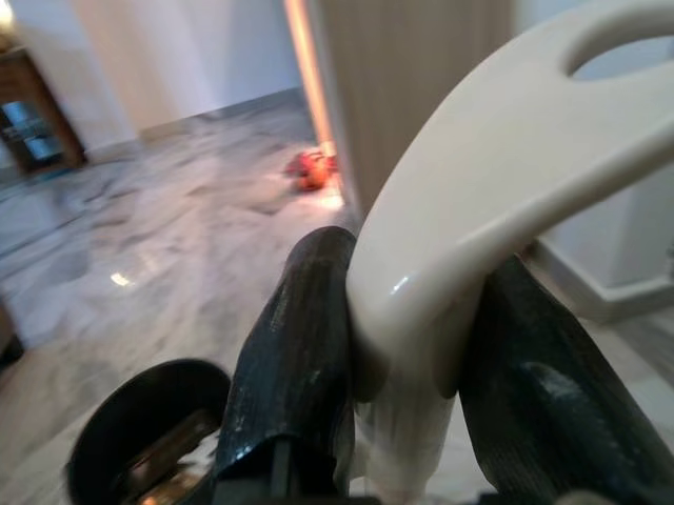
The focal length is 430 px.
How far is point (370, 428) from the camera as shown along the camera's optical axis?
0.085 m

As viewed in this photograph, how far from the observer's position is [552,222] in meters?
0.066

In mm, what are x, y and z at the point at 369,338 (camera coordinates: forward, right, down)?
(62, 5, 14)

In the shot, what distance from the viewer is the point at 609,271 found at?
950mm

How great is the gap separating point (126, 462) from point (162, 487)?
3.56 inches

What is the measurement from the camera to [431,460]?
97 millimetres

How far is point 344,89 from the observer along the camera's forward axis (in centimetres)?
105.0

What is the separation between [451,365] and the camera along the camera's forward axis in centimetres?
6.7

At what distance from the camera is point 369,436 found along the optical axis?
0.088m

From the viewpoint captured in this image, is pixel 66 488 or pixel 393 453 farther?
pixel 66 488

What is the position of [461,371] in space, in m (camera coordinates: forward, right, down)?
(0.070, 0.020, 0.021)

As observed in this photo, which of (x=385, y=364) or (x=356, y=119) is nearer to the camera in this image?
(x=385, y=364)

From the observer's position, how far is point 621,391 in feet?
0.217

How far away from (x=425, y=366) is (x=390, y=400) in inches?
0.48

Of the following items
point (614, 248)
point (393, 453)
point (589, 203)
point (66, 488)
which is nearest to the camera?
point (589, 203)

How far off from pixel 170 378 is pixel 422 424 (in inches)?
34.71

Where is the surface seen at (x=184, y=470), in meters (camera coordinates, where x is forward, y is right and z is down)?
(0.811, -0.292, 0.434)

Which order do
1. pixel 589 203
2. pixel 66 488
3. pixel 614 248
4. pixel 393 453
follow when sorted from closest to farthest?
pixel 589 203, pixel 393 453, pixel 66 488, pixel 614 248

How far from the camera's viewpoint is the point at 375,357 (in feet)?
0.209

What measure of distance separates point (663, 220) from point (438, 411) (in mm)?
1032

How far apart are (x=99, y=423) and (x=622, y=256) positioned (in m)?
1.112
